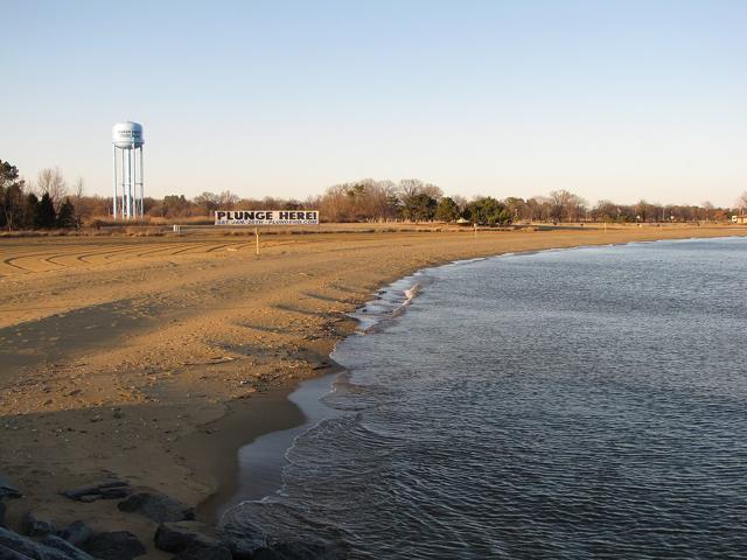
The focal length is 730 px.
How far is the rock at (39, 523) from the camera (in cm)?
634.4
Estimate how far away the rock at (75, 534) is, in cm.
625.8
